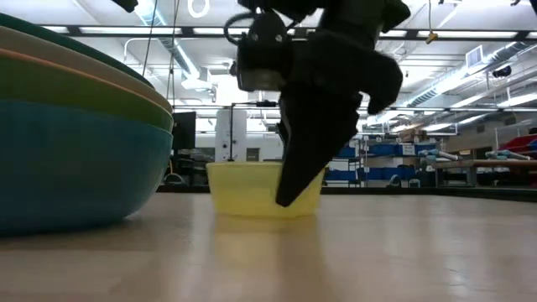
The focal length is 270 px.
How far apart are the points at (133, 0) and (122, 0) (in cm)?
4.3
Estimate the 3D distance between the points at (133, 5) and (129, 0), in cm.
0.7
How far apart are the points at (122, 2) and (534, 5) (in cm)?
56.9
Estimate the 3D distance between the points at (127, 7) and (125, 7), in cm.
0.2
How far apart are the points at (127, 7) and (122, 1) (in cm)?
1.0
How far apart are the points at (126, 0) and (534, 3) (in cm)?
54.3
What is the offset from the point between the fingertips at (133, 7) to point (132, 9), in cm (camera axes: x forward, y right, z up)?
1.4, -1.0, 0.4
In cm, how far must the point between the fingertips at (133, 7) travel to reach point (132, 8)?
1.8
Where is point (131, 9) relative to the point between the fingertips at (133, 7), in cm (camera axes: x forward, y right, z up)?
1.4, -1.1, 0.3
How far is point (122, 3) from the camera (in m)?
0.403
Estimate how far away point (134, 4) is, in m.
0.378
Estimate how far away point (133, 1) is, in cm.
37.6
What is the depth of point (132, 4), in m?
0.377
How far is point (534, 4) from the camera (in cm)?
36.1
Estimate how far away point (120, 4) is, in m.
0.402
